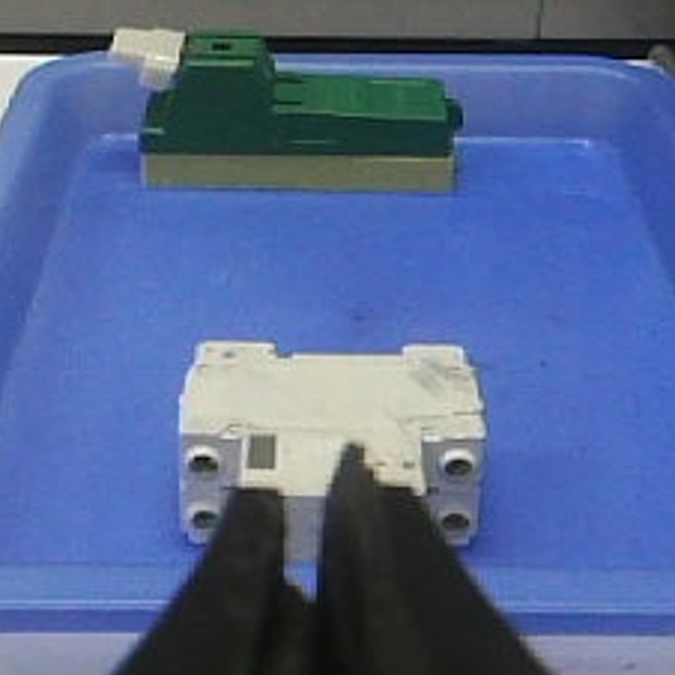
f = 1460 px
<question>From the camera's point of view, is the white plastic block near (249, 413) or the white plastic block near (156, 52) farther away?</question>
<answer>the white plastic block near (156, 52)</answer>
